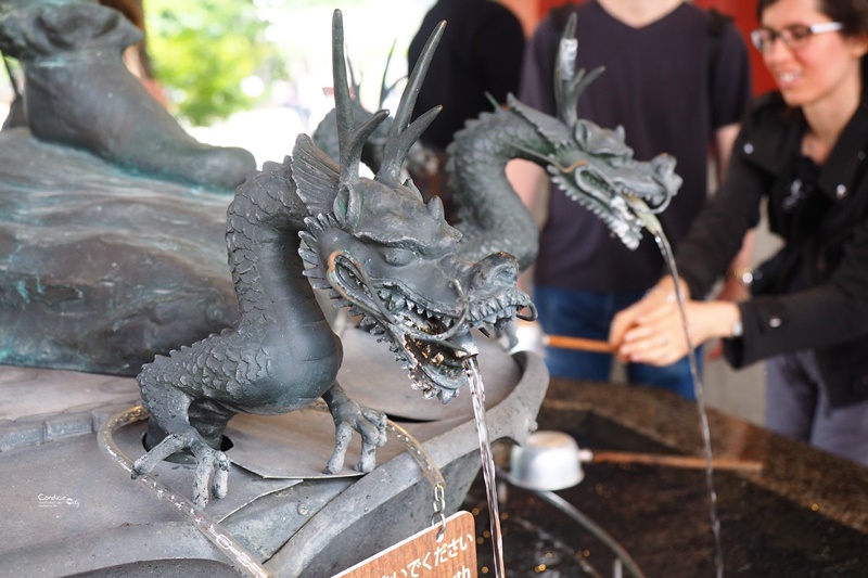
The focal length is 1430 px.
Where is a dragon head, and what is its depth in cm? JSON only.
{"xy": [399, 245], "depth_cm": 125.1}
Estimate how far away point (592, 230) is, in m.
2.75
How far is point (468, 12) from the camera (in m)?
2.85
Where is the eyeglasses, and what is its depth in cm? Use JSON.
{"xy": [791, 35], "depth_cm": 230.9}
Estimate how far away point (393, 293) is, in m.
1.26
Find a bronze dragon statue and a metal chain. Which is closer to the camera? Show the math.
Bronze dragon statue: at (359, 275), depth ≈ 125.8 cm
Metal chain: at (428, 473), depth ≈ 139.0 cm
Depths: 125.8 < 139.0
Answer: bronze dragon statue
